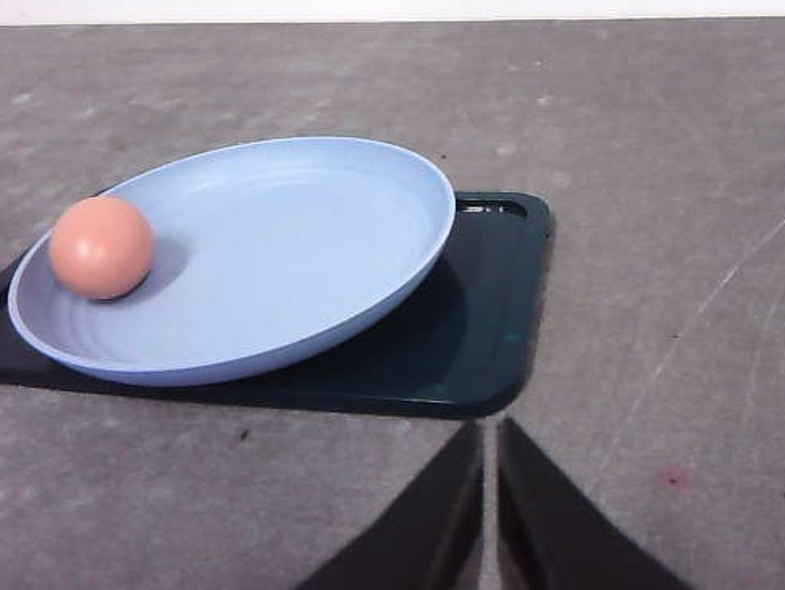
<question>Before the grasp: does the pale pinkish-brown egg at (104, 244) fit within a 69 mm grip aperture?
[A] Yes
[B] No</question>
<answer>[A]</answer>
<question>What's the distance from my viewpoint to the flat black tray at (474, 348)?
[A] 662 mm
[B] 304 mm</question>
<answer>[B]</answer>
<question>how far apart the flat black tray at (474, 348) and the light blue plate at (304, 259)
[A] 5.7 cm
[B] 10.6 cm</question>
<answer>[B]</answer>
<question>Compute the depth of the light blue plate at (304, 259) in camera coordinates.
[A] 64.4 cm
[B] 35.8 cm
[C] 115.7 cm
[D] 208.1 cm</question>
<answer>[B]</answer>
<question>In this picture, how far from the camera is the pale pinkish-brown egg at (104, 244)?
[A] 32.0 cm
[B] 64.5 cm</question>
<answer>[A]</answer>
